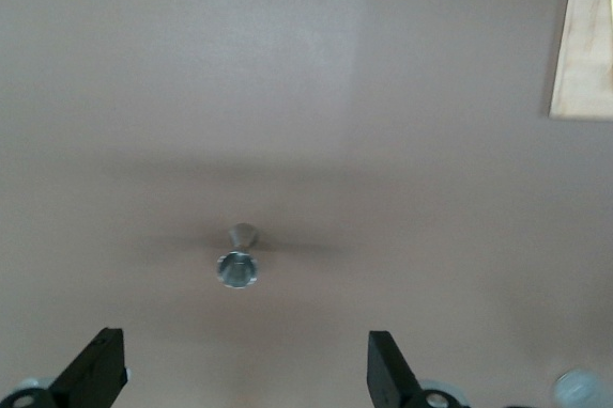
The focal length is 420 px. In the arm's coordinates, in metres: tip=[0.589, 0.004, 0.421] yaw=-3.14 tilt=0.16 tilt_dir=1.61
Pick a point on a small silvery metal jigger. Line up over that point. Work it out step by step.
Small silvery metal jigger: at (235, 266)
Where the gripper would land: (264, 150)
Offset right in the image ≈ -0.036 m
Offset up in the image ≈ -0.123 m
Image right, in the arm's axes = (cos(yaw), sin(yaw)) = (cos(-3.14), sin(-3.14)) = (-1.000, -0.002)
Image up, in the arm's axes = (-sin(yaw), cos(yaw)) = (0.002, -1.000)
Move = offset right · image right + offset up · image up = -0.036 · (-1.000, -0.002) + (-0.123) · (0.002, -1.000) = (0.036, 0.123) m
Target = tip + move = (0.589, 0.004) + (0.036, 0.123) = (0.625, 0.127) m
Length of the move = √(0.036² + 0.123²) = 0.128 m
Lined up before moving (within 0.02 m)? 0.128 ≥ 0.02, so no
